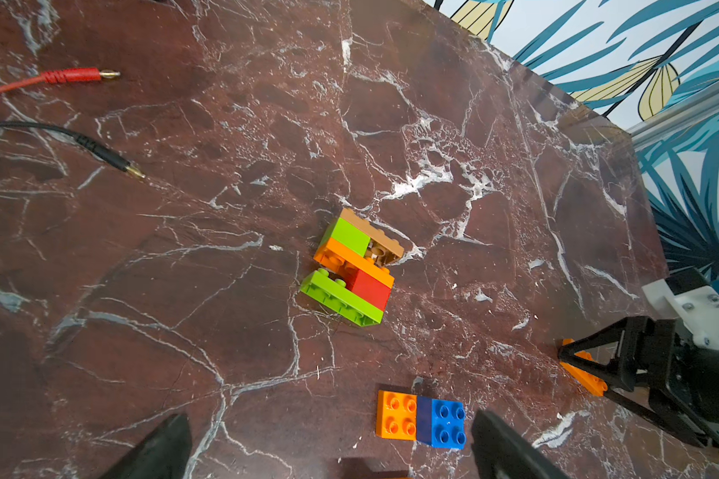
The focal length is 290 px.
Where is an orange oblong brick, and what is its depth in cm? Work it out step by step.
Location: (335, 255)
Endpoints: (320, 248), (392, 287)
Size in pixels = sqrt((392 - 320)^2 + (287 - 248)^2) = 82 px
Real size: about 6.6 cm
Distance = focal length * real size / size in pixels = 290 * 6.6 / 82 = 23.3 cm
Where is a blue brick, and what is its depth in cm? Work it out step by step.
Location: (442, 415)
Endpoints: (416, 421), (463, 424)
Size in pixels = sqrt((463 - 416)^2 + (424 - 421)^2) = 47 px
Real size: about 3.8 cm
Distance = focal length * real size / size in pixels = 290 * 3.8 / 47 = 23.4 cm
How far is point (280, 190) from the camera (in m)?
0.256
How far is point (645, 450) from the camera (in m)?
0.363
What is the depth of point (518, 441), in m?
0.076
